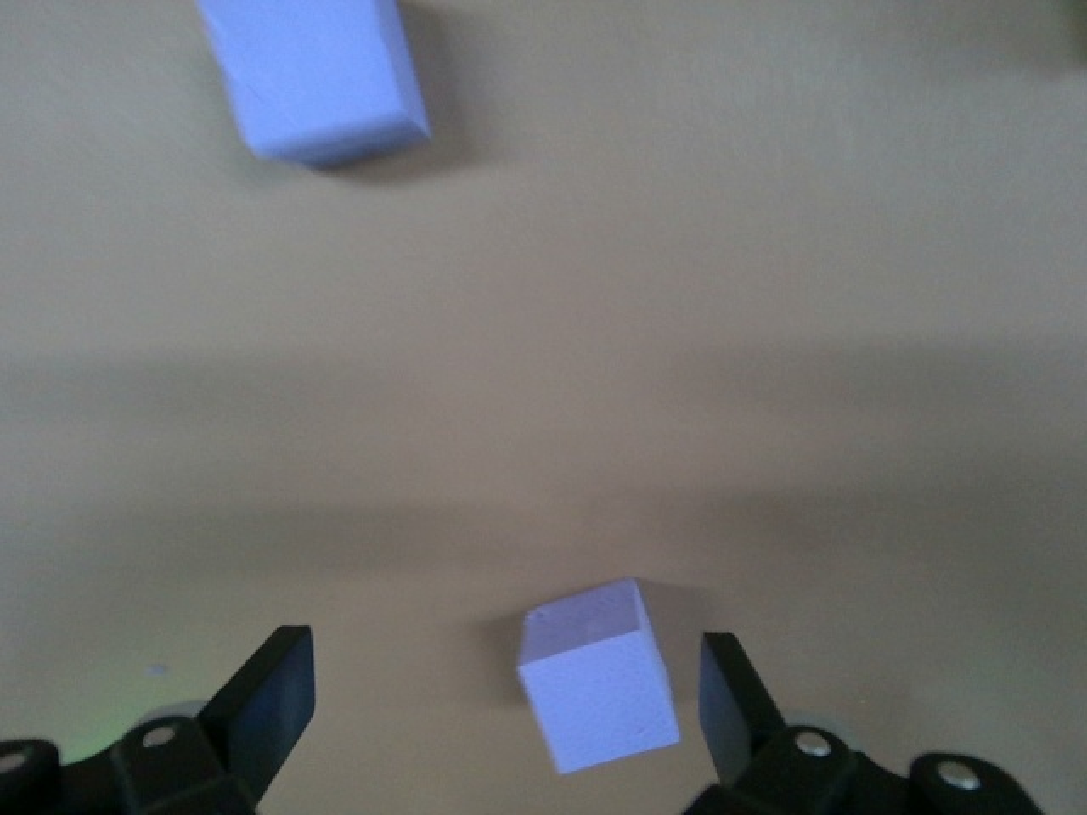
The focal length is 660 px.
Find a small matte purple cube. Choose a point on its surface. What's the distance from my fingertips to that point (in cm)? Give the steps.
Where the fingertips would meet: at (507, 663), depth ~ 16.4 cm
Small matte purple cube: at (590, 666), depth ~ 29.4 cm
Ahead = object depth - fingertip depth = 29.4 - 16.4 = 13.0 cm
Right of the fingertips ~ 2.9 cm
Down from the fingertips ~ 5.0 cm
Straight-line distance = sqrt(ahead**2 + right**2 + down**2) = sqrt(13.0**2 + 2.9**2 + 5.0**2) = 14.2 cm
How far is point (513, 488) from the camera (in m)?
0.337
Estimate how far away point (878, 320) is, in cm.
31.4
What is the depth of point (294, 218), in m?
0.299
